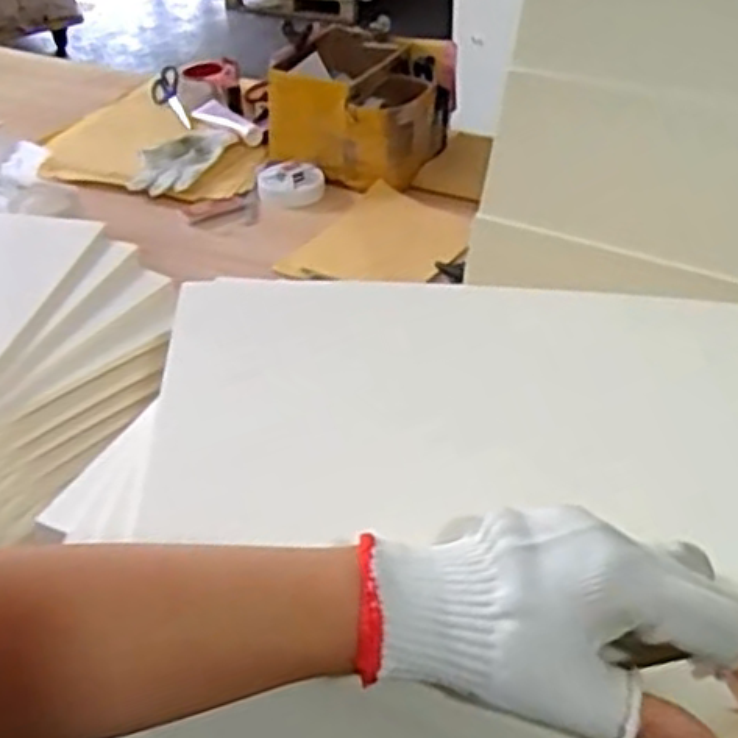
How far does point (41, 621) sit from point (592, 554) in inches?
8.34

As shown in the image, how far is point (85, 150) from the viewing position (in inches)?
63.93

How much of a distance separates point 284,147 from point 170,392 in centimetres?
97.5

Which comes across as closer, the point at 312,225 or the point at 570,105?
the point at 570,105

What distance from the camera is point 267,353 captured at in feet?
1.974

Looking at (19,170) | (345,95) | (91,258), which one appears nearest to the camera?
(91,258)

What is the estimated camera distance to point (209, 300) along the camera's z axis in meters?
0.628

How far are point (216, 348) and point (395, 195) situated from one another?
925 millimetres

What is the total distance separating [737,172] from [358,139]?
75.6 cm

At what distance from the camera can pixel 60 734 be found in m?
0.371

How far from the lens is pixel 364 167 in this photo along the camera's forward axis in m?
1.445

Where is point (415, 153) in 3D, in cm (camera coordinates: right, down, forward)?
(7.1, -32.9, 145.2)

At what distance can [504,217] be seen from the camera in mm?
828

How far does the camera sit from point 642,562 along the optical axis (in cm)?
37.9

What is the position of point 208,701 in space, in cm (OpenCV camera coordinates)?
(-6.4, 13.2, 38.4)

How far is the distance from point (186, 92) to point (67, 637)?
1.446 meters

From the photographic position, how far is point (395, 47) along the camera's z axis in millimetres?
1568

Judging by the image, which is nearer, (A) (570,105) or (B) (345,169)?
(A) (570,105)

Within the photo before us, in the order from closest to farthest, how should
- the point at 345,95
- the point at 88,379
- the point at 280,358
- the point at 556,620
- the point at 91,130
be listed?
the point at 556,620
the point at 280,358
the point at 88,379
the point at 345,95
the point at 91,130

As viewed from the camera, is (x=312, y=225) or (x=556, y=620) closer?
(x=556, y=620)

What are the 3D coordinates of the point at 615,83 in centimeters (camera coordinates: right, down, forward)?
(19.1, -22.3, 75.2)

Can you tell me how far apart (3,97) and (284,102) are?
0.790m

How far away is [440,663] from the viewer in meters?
0.375
